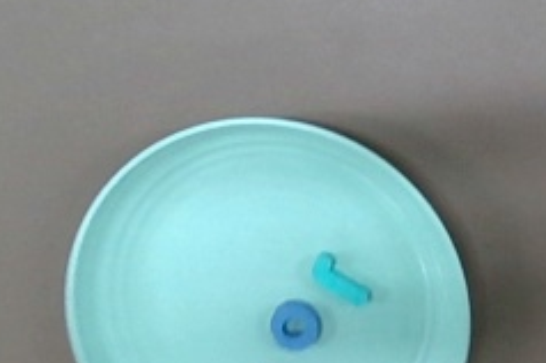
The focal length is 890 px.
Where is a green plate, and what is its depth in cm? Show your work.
Position in the image: (207, 233)
Edge pixels: (67, 310), (469, 310)
Apparent size = 469 − 67 = 402 px
True size ≈ 19.6 cm
Distance from the camera = focal length × true size ÷ apparent size = 890 × 19.6 ÷ 402 = 43.4 cm
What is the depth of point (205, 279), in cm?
44.9
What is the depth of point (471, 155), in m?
0.429
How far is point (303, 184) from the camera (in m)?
0.432
